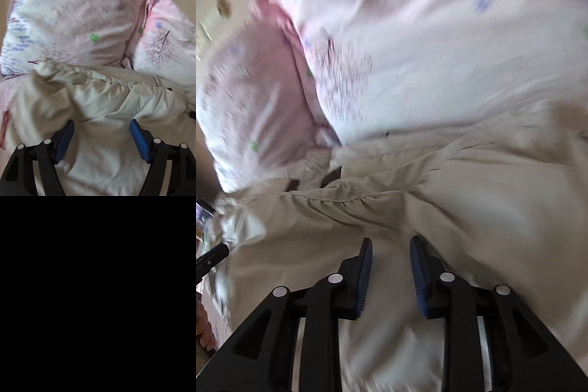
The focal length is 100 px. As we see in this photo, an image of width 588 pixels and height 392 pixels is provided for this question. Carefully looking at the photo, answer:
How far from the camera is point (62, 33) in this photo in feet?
0.600

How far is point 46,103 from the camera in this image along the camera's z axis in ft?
0.353

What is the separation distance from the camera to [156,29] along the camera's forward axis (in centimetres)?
21.8

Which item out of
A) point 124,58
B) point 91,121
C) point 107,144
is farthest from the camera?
point 124,58

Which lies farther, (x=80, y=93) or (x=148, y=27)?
(x=148, y=27)

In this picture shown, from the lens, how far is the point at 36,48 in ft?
0.610

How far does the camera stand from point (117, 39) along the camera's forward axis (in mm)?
233

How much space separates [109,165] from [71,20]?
274 millimetres

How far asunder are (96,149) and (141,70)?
0.296m

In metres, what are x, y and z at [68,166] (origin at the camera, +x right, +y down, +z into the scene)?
(-0.033, 0.076, 0.089)

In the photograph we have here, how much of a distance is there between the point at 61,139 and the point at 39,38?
227 millimetres

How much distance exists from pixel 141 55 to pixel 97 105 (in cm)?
25.8

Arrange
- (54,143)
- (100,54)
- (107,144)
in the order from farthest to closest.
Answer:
(100,54) > (107,144) > (54,143)

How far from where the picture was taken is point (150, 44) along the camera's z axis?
252mm

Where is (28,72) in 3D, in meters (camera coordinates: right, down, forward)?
(-0.197, -0.070, 0.229)

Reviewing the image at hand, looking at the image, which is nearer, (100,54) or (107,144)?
(107,144)

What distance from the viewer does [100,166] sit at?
0.297 ft

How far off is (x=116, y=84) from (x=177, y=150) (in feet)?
0.376

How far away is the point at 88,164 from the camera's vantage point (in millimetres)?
92

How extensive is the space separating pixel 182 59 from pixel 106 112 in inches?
13.54

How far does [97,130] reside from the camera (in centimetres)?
11.8

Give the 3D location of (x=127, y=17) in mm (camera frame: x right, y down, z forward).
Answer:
(78, -221, 199)
